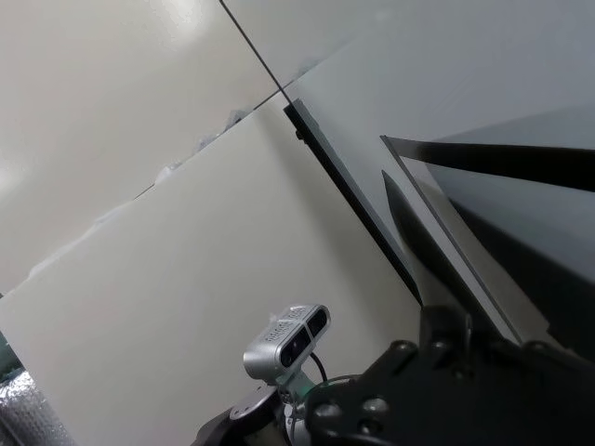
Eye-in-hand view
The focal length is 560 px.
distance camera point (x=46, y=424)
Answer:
Depth: 43.3 inches.
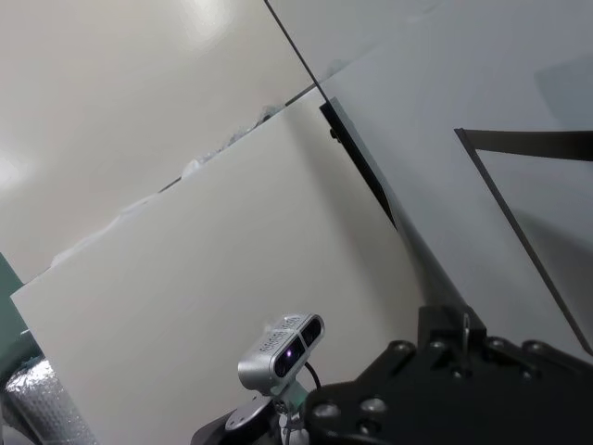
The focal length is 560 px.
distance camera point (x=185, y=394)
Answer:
Depth: 42.0 inches.
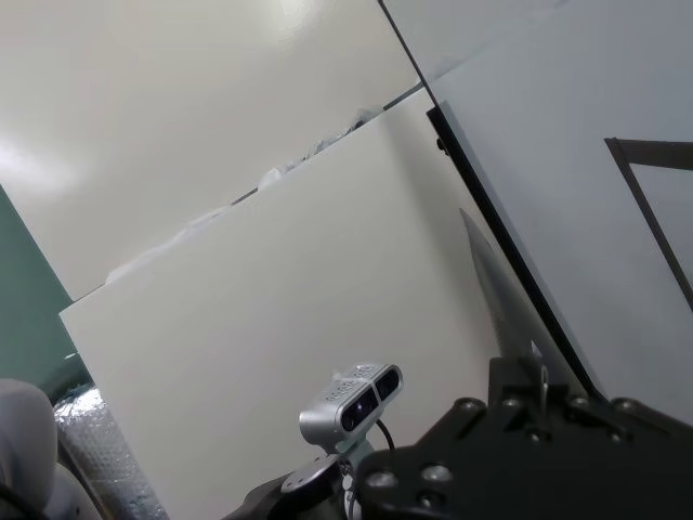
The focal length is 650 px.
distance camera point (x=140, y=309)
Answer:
Depth: 42.7 inches.
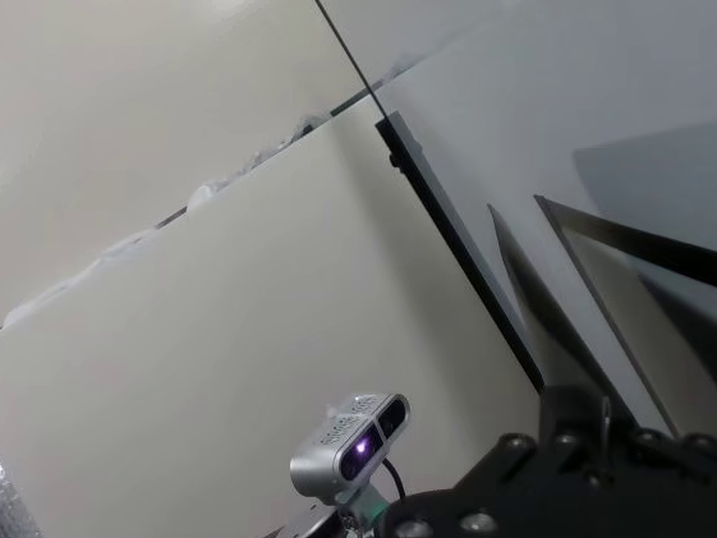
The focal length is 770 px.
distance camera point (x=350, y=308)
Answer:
Depth: 41.2 inches.
